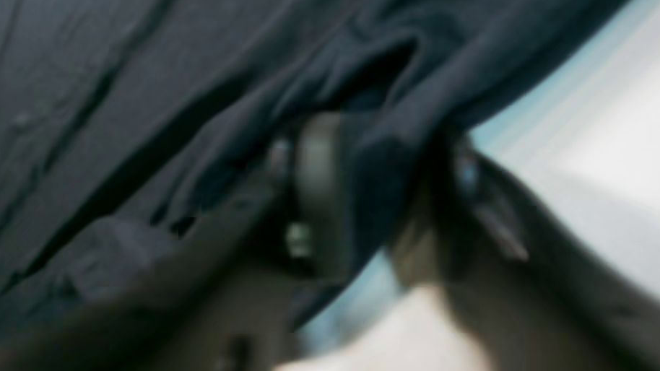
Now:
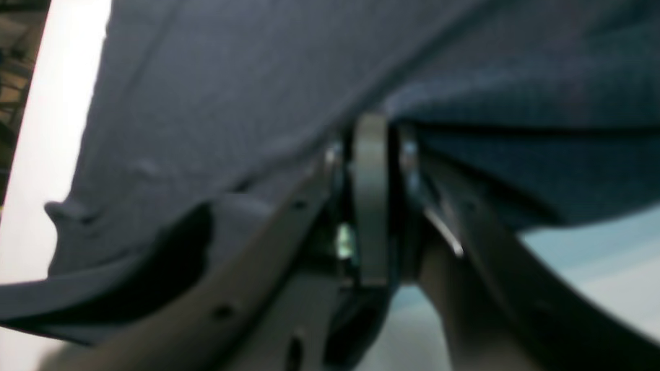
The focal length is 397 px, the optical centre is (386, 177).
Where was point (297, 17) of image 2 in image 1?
out of view
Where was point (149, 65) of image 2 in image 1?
[19, 23]
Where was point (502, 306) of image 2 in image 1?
on the gripper
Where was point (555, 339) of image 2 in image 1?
on the gripper
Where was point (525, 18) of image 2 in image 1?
out of view
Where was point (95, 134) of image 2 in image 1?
out of view
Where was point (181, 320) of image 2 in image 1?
on the gripper
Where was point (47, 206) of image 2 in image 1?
out of view
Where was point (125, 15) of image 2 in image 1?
out of view
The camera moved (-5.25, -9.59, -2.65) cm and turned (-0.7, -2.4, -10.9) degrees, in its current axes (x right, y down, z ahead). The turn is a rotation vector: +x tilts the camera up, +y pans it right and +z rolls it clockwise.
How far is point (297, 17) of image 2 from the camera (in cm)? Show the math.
In image 1: out of view, so can't triangulate
Depth by eye ≈ 29.3 cm
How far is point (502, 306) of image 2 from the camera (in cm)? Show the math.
In image 1: it moves with the camera, so can't triangulate
Depth by eye ≈ 6.0 cm
